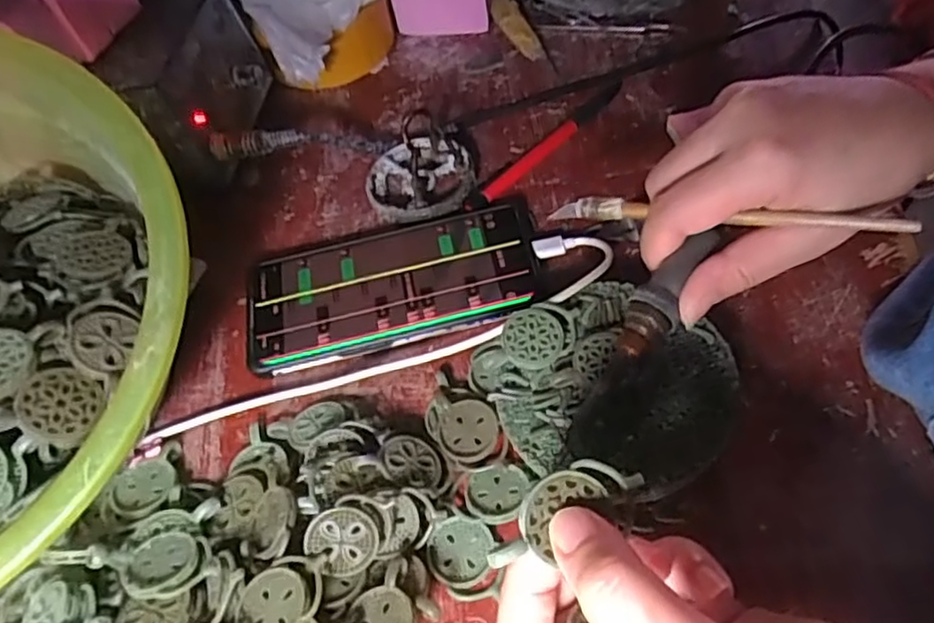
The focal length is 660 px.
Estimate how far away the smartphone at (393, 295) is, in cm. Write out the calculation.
Edges: (248, 331), (538, 258)
Physical size across the line of sight ≈ 17.1 cm
Size in the image = √((538 − 248)² + (331 − 258)²) = 299 px
Distance = focal length × physical size / size in the image = 660 × 17.1 / 299 = 37.7 cm
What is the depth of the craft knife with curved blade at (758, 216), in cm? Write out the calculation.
Edges: (559, 207), (917, 221)
Physical size across the line of sight ≈ 15.7 cm
Size in the image = √((917 − 559)² + (221 − 207)²) = 358 px
Distance = focal length × physical size / size in the image = 660 × 15.7 / 358 = 28.9 cm
